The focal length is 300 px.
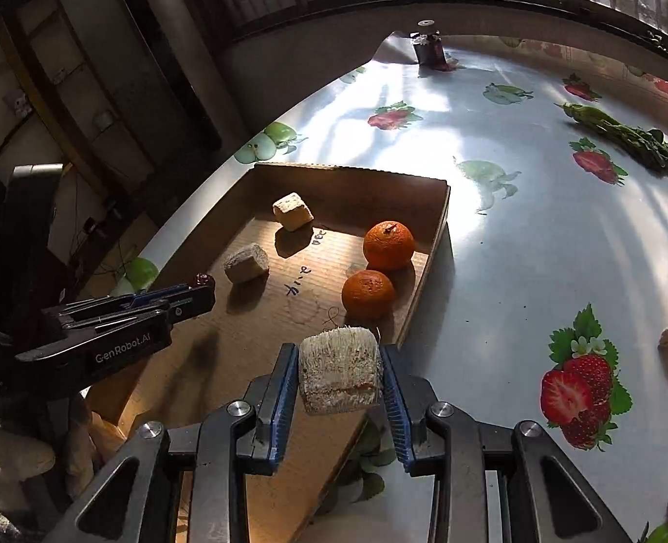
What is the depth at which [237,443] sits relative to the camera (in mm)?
66

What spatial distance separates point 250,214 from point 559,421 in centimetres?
31.8

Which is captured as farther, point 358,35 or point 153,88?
point 153,88

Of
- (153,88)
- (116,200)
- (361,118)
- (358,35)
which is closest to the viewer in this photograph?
(361,118)

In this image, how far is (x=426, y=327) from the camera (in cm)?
18.1

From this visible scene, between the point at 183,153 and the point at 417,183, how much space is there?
1526 millimetres

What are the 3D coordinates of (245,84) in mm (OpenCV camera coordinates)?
(-573, -1206, 1590)

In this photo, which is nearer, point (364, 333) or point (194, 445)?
point (194, 445)

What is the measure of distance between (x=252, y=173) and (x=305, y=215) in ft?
0.30

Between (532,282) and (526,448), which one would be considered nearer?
(526,448)

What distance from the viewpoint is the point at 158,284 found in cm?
23.2

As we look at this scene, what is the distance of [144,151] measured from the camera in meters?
1.48

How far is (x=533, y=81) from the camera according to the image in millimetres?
351

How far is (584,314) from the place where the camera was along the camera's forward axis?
0.15 m

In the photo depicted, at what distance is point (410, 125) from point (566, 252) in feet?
0.79

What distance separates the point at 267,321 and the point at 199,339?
64 mm

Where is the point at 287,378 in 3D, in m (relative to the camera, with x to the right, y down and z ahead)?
(-0.015, 0.035, 0.093)

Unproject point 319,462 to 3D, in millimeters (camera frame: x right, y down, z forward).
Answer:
(-9, 110, 146)

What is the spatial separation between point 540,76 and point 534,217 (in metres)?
0.41

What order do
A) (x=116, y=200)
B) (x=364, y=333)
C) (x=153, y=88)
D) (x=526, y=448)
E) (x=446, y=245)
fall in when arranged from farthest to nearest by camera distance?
(x=116, y=200)
(x=153, y=88)
(x=446, y=245)
(x=364, y=333)
(x=526, y=448)

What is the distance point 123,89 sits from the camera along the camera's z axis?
3.875 ft

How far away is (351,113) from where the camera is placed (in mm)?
390

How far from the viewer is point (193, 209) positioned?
1.030 ft
